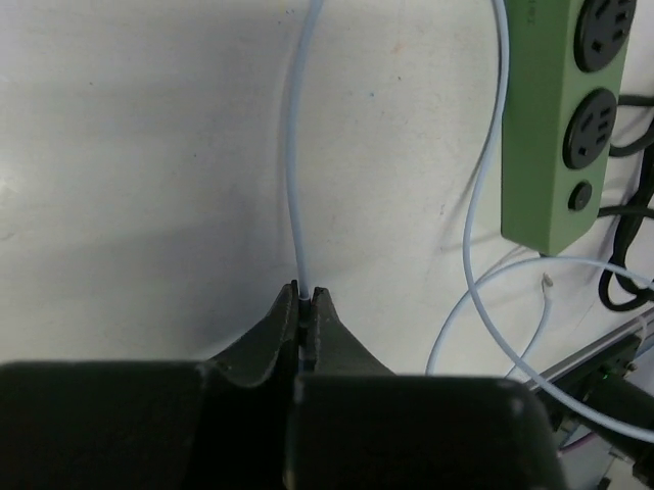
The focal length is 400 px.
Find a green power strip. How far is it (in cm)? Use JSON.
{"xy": [568, 43], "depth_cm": 15.1}
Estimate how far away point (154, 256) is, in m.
0.127
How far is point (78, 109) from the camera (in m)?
0.101
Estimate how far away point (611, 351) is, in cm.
41.6
